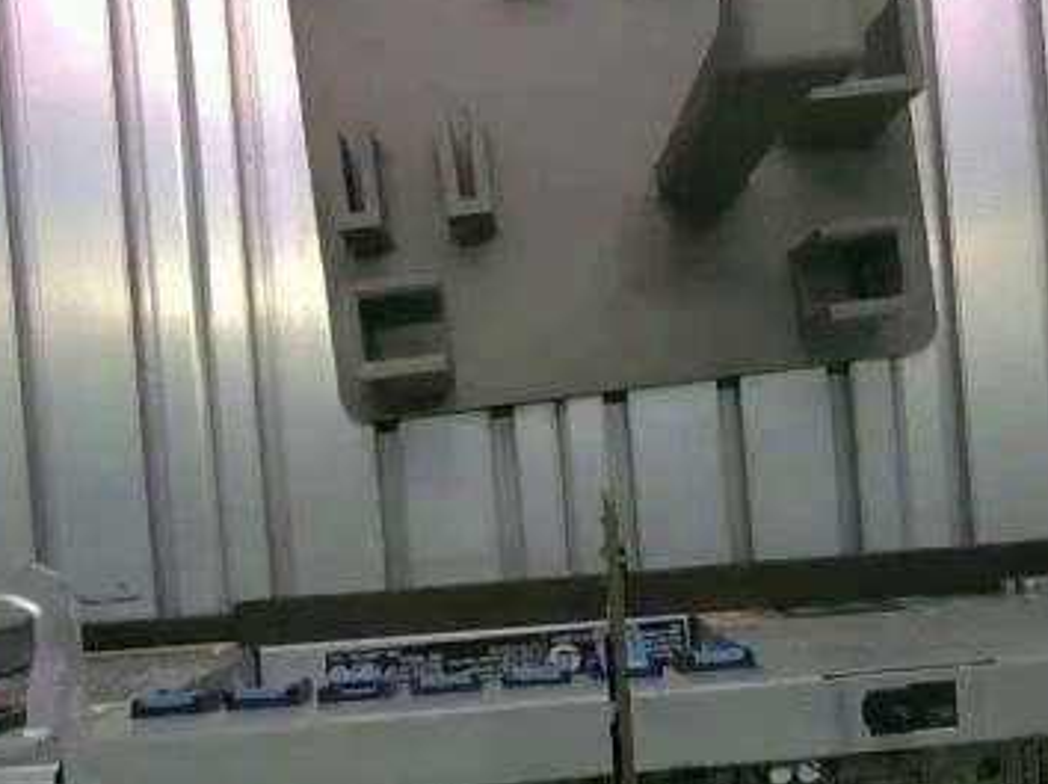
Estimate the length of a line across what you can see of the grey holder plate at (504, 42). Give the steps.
Real size ≈ 20.3 cm
Opposite edges: (305, 109), (920, 33)
Size in the image = √((920 - 305)² + (109 - 33)²) = 620 px
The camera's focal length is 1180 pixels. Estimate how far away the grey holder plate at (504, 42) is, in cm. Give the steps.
Depth = focal length × real size / size in the image = 1180 × 20.3 / 620 = 38.6 cm
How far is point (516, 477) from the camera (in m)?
0.41
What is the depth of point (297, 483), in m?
0.40
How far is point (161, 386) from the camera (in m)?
0.40
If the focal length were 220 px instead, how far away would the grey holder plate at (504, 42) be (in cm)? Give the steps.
Depth = focal length × real size / size in the image = 220 × 20.3 / 620 = 7.2 cm
